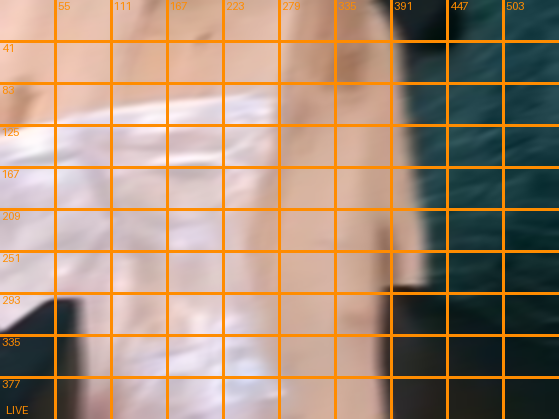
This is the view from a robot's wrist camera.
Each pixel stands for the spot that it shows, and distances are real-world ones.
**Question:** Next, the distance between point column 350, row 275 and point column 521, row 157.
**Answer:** 30.3 centimetres

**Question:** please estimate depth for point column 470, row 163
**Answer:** 9.6 centimetres

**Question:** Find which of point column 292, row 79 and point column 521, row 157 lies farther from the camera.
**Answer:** Point column 292, row 79

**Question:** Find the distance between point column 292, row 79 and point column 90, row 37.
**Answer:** 13.0 centimetres

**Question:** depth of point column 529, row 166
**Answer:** 8.8 centimetres

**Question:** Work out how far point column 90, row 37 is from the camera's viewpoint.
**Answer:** 51.2 centimetres

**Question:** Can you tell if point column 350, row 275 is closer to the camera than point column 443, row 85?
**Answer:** No

